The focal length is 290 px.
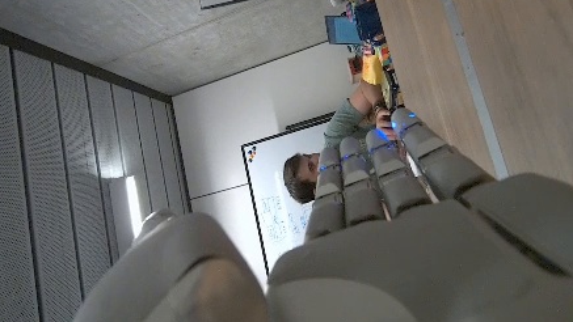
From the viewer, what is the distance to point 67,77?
66.05 inches

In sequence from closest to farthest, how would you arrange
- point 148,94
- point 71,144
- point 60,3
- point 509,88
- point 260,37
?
point 509,88 → point 60,3 → point 71,144 → point 260,37 → point 148,94

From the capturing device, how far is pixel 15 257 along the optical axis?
49.71 inches

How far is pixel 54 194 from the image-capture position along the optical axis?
1.47 metres

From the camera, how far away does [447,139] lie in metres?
0.34

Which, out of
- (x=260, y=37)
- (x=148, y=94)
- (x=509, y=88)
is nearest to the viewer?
(x=509, y=88)

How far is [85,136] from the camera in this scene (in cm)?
171.8

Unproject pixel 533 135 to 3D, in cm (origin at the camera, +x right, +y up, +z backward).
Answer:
(15.6, 1.5, -18.3)

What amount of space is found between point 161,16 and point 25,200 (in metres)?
1.05

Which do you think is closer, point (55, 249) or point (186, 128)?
point (55, 249)

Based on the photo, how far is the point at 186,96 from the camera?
2.57 m

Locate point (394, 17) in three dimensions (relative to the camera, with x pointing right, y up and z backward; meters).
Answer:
(0.159, 0.196, -0.422)

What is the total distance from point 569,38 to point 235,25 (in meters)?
1.87

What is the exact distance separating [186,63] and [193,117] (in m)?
0.55

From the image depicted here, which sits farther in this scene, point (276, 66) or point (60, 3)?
point (276, 66)

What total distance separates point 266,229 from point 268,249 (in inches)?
4.97

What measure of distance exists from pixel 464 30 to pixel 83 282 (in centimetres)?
188.2

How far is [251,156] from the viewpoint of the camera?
2197mm

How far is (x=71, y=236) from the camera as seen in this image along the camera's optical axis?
1514 mm

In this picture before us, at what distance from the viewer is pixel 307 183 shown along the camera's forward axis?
135.1cm

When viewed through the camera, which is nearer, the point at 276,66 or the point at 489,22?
the point at 489,22

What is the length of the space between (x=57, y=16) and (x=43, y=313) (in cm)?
126.7

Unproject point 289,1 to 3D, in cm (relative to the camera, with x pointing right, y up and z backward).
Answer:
(1.5, 88.0, -170.3)
